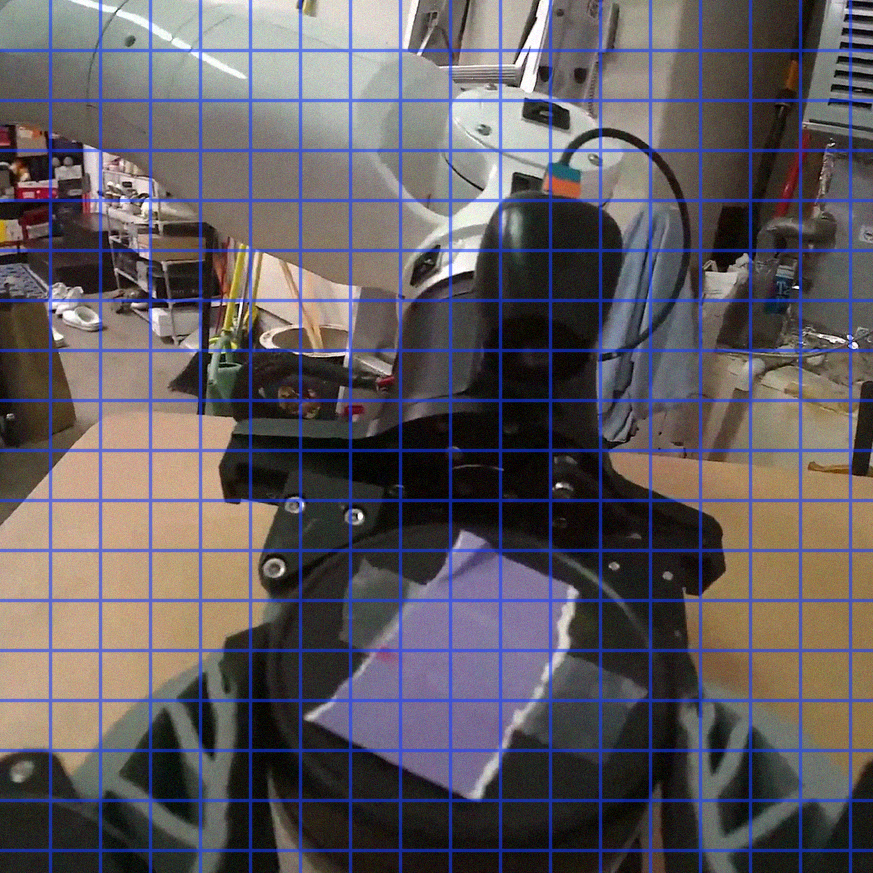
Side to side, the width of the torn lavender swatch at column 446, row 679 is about twenty-eight millimetres.
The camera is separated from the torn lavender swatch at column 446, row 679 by one hundred millimetres.
